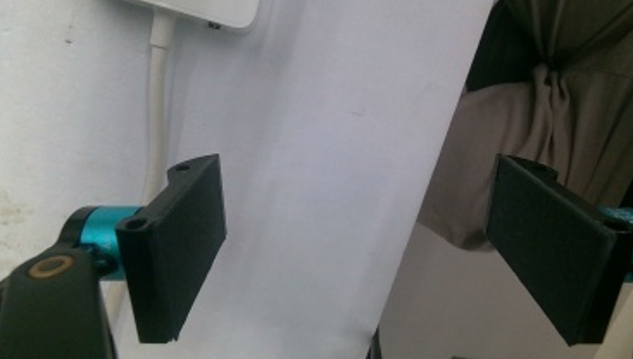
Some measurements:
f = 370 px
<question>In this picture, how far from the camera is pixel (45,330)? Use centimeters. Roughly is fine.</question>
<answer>5cm</answer>
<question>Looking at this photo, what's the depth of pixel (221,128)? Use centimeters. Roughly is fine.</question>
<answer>22cm</answer>
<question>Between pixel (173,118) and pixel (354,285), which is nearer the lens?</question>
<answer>pixel (173,118)</answer>
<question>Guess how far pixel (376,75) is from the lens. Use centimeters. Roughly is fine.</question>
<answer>22cm</answer>
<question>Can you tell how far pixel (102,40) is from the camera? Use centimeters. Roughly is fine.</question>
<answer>19cm</answer>
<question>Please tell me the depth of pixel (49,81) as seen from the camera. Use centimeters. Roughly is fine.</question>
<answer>19cm</answer>
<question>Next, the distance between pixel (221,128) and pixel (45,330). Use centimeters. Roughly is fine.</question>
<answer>17cm</answer>
